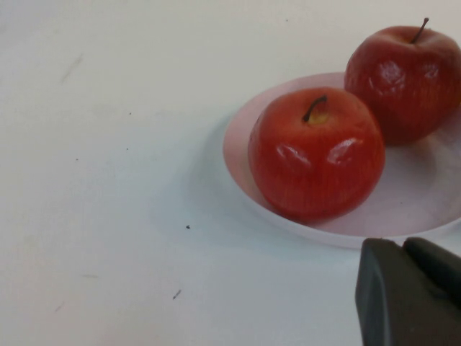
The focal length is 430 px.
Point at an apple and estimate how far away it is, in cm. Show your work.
Position in the image: (315, 144)
Edges: (251, 173), (381, 134)
Size in the image = sqrt((381 - 251)^2 + (173 - 134)^2) = 136 px
True size: about 7.5 cm
Depth = focal length * true size / size in the image = 430 * 7.5 / 136 = 23.7 cm
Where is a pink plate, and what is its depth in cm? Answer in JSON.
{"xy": [415, 200], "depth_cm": 28.6}
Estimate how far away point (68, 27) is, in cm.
58.0
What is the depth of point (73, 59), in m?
0.508
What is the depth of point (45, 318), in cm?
25.6
